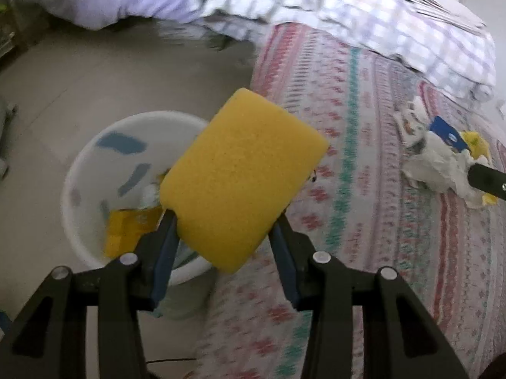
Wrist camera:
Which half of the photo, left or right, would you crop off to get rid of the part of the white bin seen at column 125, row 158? left
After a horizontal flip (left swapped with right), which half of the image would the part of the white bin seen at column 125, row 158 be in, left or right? right
